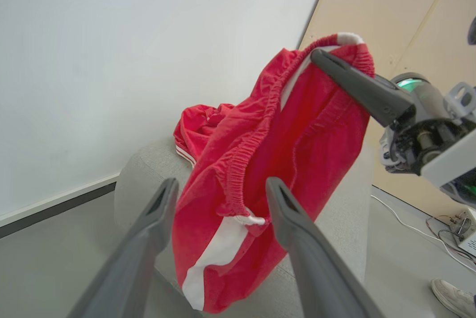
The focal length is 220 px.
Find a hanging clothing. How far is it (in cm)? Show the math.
Position in the image: (270, 143)
Opposite edges: (174, 256), (357, 35)
Apparent span = √((357 - 174)² + (256 - 35)²) = 287 px
Actual span ≈ 29.3 cm
Depth = focal length · actual span / apparent span = 220 · 29.3 / 287 = 22.5 cm
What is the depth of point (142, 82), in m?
0.691
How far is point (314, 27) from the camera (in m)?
1.414
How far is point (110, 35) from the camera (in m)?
0.540
